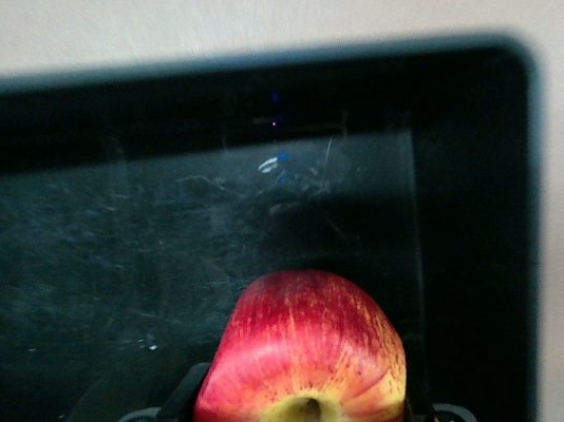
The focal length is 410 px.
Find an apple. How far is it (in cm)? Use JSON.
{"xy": [301, 383], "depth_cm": 11.6}
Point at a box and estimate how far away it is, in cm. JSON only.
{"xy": [518, 231], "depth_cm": 14.8}
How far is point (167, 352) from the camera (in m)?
0.222
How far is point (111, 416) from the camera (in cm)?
22.7
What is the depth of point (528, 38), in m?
0.205
